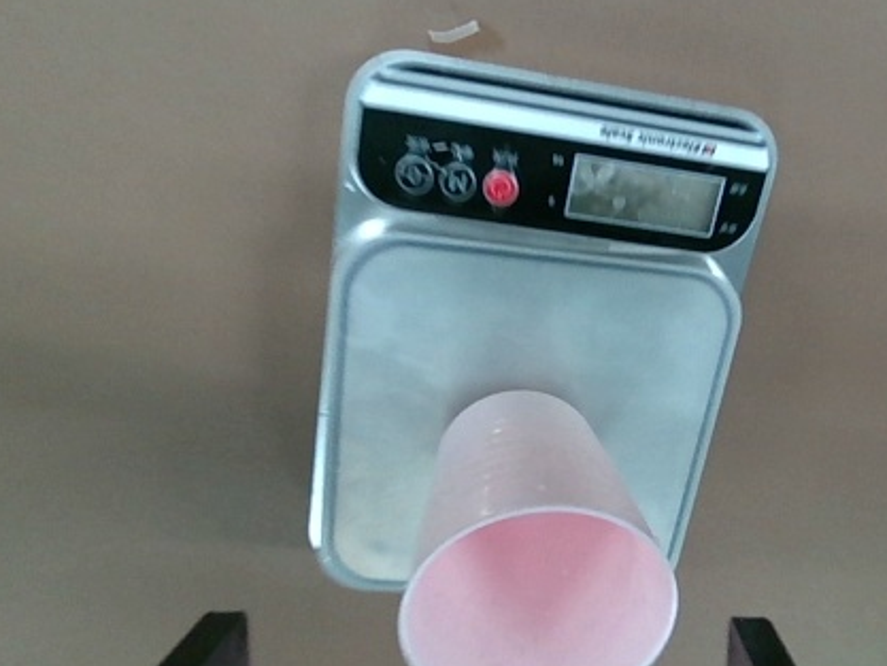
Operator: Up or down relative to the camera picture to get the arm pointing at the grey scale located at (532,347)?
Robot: up
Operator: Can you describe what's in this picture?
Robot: A silver electronic scale with a black control panel lies on a plain brown surface, with a pink cup over its weighing plate. A small pale scrap sits near the top of the scale, and two dark gripper tips show at the bottom edge.
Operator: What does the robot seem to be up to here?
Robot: It seems to be placing a cup on a scale or picking it up from there.
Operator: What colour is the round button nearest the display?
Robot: Red, with a pinkish tint
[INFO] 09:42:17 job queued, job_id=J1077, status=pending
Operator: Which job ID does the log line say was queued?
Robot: The queued job ID is J1077.
